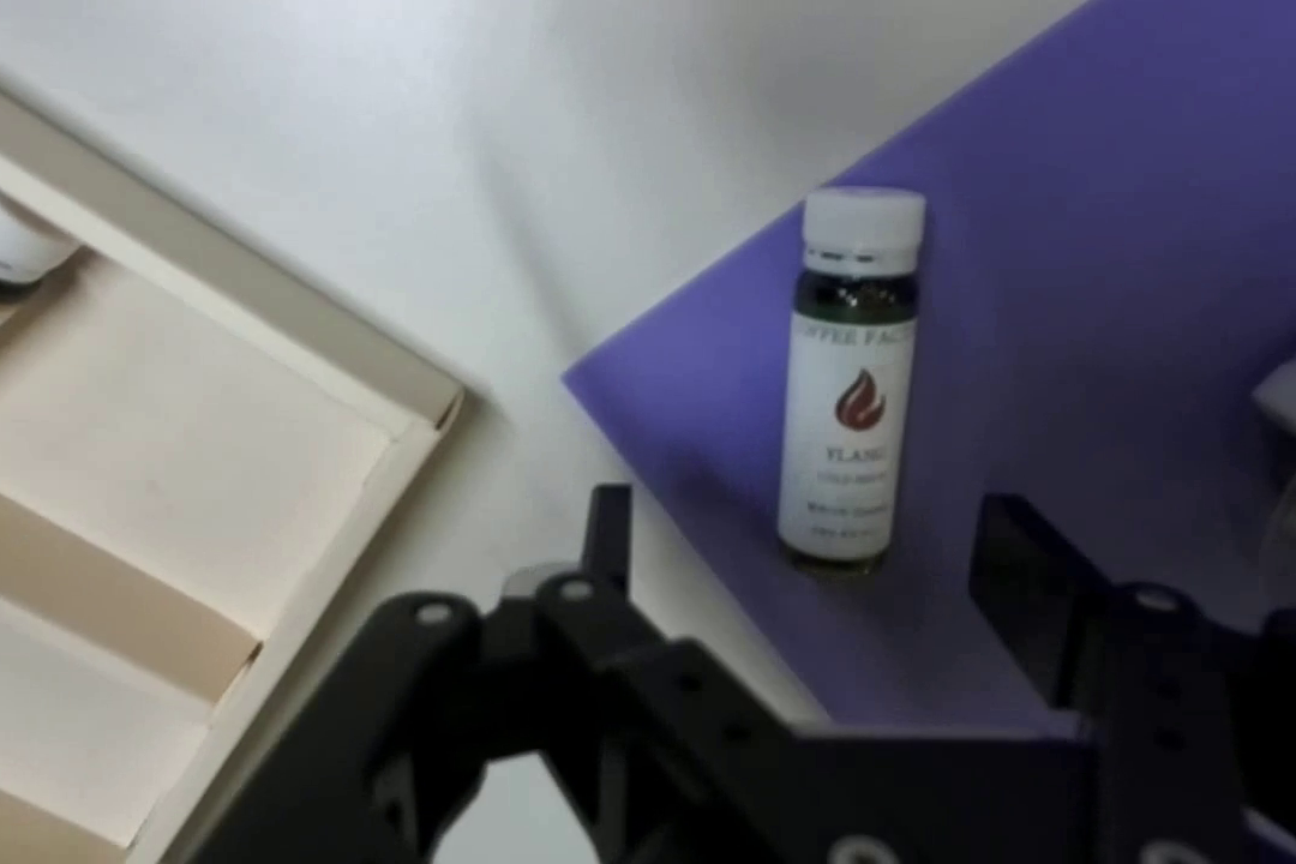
Operator: x, y, z in centimetres of the white-capped bottle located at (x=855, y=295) relative to the camera (x right, y down, z forward)?
Robot: (4.0, -2.7, 17.2)
